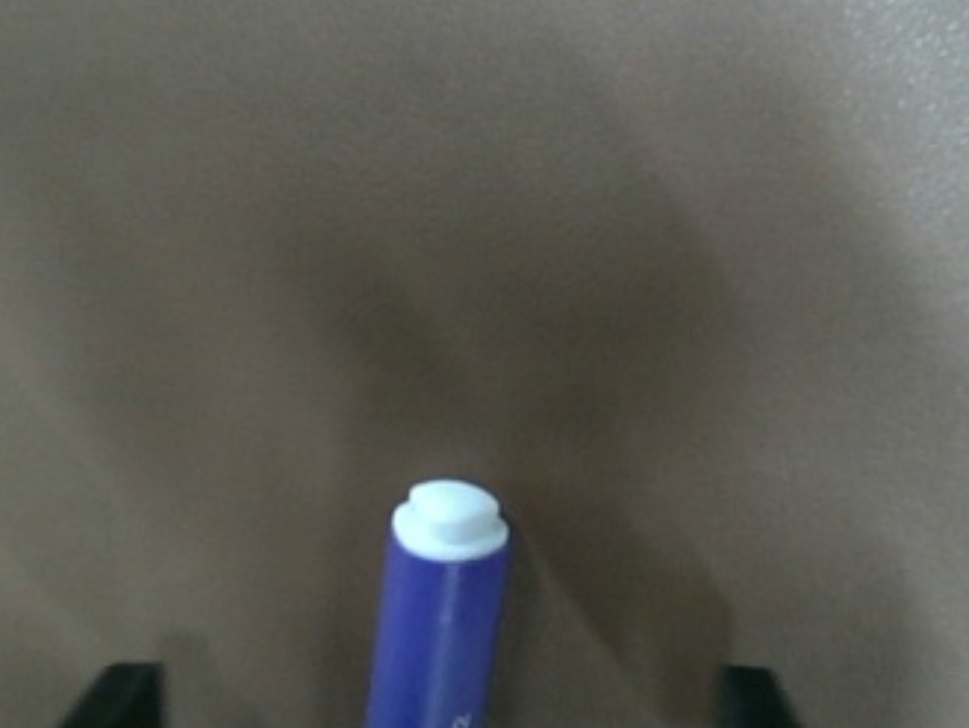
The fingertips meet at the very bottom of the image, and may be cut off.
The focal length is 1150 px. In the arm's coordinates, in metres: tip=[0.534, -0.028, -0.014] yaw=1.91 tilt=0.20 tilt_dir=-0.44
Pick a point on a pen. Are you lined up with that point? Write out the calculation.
Pen: at (434, 723)
Going straight down, the gripper lands at: (438, 709)
Offset right in the picture ≈ 0.003 m
Offset up in the picture ≈ 0.008 m
Picture right, in the arm's axes = (cos(yaw), sin(yaw)) = (cos(1.91), sin(1.91)) = (-0.333, 0.943)
Picture up, in the arm's axes = (-sin(yaw), cos(yaw)) = (-0.943, -0.333)
Move = offset right * picture right + offset up * picture up = 0.003 * (-0.333, 0.943) + 0.008 * (-0.943, -0.333) = (-0.009, 0.000) m
Goal = tip + move = (0.534, -0.028) + (-0.009, 0.000) = (0.525, -0.028) m
Length of the move = sqrt((-0.009)^2 + 0.000^2) = 0.009 m
Lined up (within 0.02 m)? 0.009 < 0.02, so yes
